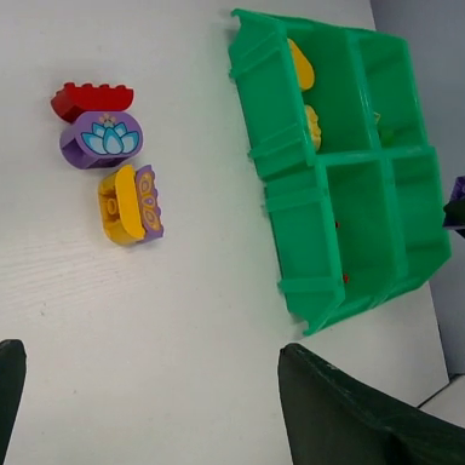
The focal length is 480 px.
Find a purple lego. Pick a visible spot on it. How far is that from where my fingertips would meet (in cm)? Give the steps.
Where the fingertips would meet: at (148, 351), depth ≈ 14.9 cm
Purple lego: at (104, 138), depth ≈ 37.7 cm
Forward = object depth - fingertip depth = 37.7 - 14.9 = 22.8 cm
Right of the fingertips ≈ -4.3 cm
Down from the fingertips ≈ -14.4 cm
Total distance = √(forward² + right² + down²) = √(22.8² + (-4.3)² + (-14.4)²) = 27.3 cm
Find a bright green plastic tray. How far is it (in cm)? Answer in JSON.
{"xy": [355, 205], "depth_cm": 54.0}
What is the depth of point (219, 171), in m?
0.486
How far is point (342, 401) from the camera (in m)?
0.096
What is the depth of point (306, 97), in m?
0.557
